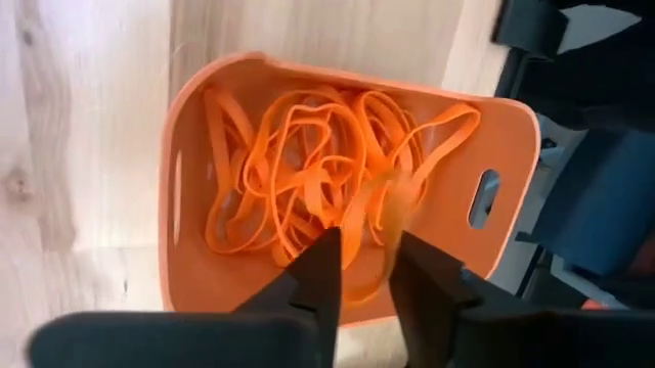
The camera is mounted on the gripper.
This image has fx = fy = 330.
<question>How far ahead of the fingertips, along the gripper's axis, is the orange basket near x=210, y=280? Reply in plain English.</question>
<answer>Estimated 0.8 in.</answer>
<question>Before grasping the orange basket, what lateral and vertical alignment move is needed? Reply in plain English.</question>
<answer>Shift it 2.4 in to the left and 1.1 in down.</answer>
